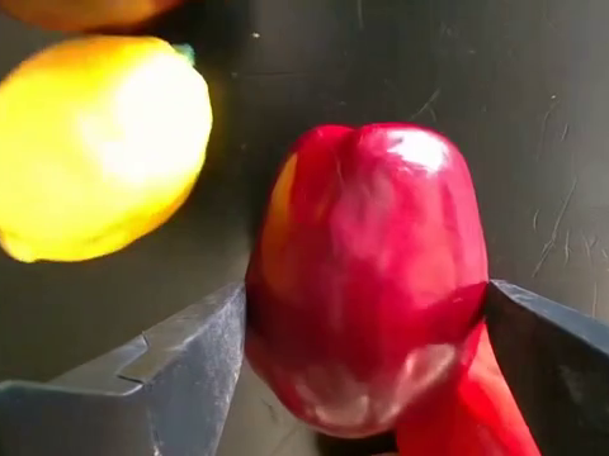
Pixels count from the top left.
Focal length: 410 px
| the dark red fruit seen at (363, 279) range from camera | 9.8 centimeters |
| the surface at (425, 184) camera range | 9.9 centimeters |
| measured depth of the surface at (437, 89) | 14.9 centimeters |
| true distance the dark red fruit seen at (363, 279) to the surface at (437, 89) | 8.9 centimeters |
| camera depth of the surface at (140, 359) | 6.6 centimeters |
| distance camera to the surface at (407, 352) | 10.0 centimeters |
